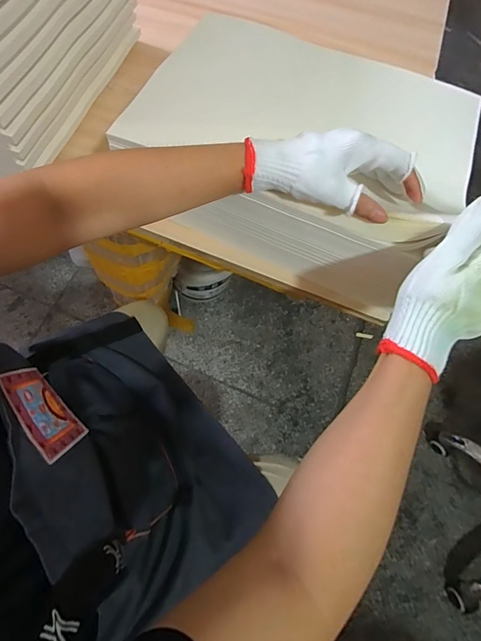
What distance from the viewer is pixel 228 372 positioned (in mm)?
1274

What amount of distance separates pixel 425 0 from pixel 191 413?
94.6cm

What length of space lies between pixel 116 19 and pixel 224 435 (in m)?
0.706

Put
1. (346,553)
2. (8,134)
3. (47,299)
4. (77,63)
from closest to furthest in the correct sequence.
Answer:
(346,553) → (8,134) → (77,63) → (47,299)

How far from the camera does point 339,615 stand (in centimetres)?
31.5

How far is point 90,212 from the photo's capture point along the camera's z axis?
1.073 ft

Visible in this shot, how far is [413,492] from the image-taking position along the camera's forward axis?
1241mm

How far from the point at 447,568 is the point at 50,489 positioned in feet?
4.276

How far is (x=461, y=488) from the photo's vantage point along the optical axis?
1277 millimetres

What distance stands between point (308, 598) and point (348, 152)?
0.337 metres

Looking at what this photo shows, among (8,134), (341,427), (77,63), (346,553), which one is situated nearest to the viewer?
(346,553)

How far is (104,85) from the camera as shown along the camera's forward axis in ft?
1.800

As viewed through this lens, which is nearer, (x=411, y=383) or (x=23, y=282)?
(x=411, y=383)

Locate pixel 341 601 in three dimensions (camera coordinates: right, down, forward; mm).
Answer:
(66, 189, 314)

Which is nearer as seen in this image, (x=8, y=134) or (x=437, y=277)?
(x=437, y=277)

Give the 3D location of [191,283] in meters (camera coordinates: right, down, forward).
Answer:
(-0.157, -0.125, 1.173)

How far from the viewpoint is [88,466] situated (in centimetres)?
34.6

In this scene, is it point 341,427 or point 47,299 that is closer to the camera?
point 341,427

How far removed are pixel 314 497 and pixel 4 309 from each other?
1245 mm

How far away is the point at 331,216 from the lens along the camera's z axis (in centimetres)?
37.4

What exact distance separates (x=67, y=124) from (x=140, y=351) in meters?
0.420

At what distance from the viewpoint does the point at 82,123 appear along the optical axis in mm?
530

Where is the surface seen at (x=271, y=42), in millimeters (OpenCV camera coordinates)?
(38, -343, 428)
